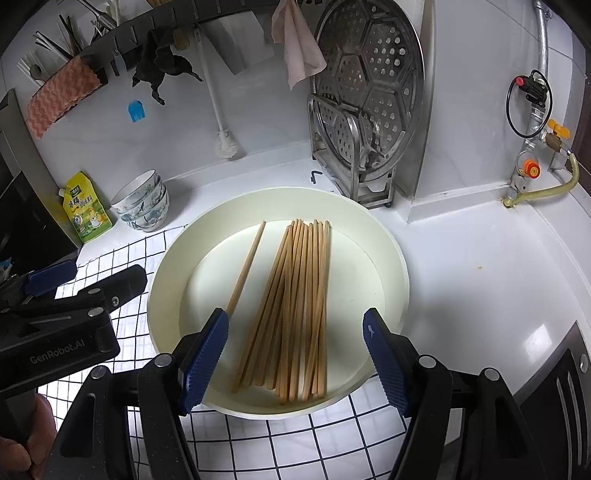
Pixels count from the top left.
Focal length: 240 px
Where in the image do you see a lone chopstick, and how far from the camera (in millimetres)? 246,268, 317 millimetres
